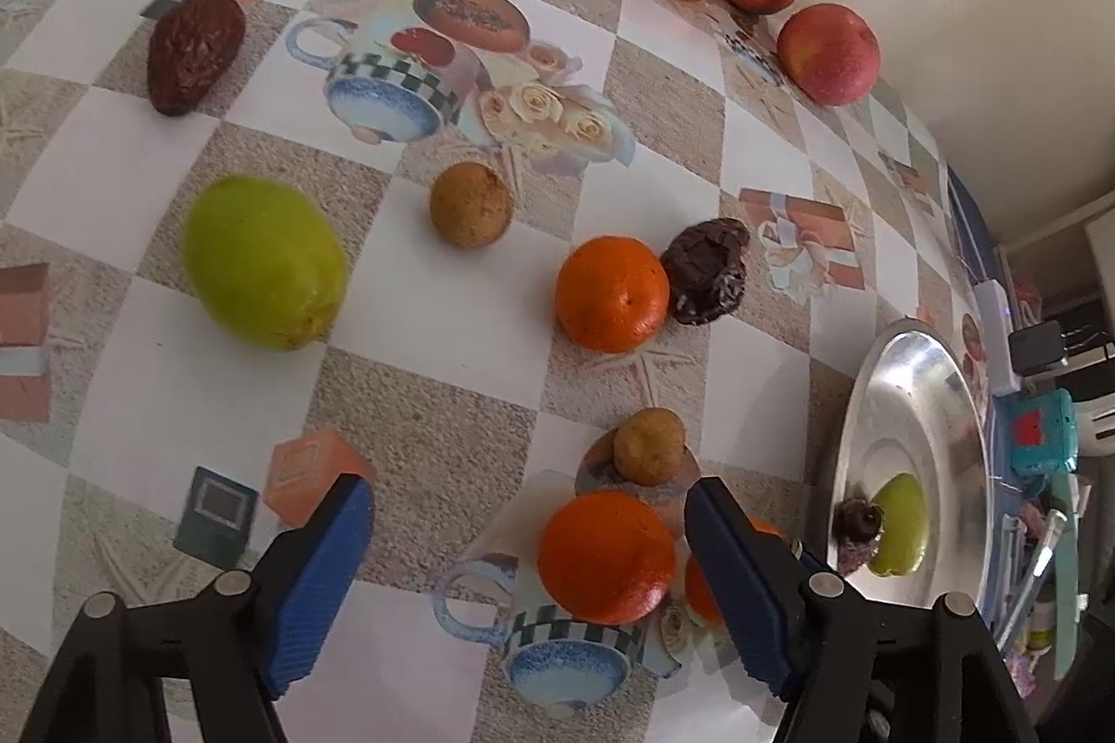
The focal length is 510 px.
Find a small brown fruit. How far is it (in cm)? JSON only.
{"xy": [469, 200], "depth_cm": 14.2}
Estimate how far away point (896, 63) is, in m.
0.369
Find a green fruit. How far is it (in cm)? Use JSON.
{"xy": [263, 259], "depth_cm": 10.4}
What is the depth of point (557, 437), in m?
0.158
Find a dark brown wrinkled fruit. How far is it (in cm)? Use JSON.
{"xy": [195, 44], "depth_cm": 11.5}
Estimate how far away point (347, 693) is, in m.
0.112
